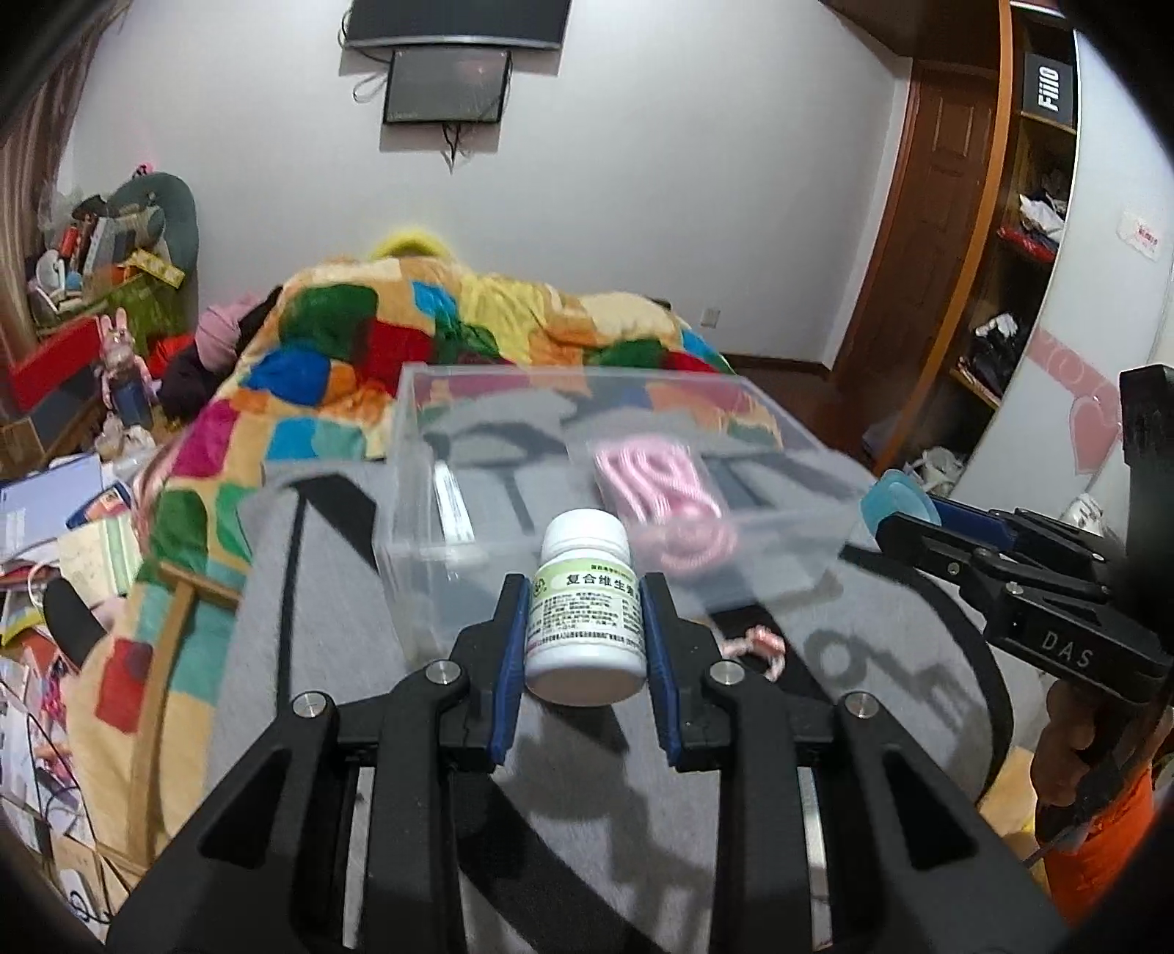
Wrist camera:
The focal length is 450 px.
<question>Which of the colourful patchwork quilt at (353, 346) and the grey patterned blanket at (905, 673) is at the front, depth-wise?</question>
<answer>That would be the grey patterned blanket.</answer>
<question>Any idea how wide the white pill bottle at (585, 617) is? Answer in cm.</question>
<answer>roughly 2.6 centimeters</answer>
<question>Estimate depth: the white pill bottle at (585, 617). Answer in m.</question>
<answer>The camera is 0.095 meters from the white pill bottle at (585, 617).</answer>
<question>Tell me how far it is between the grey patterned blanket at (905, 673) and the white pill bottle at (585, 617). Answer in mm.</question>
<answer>Close to 240 millimeters.</answer>
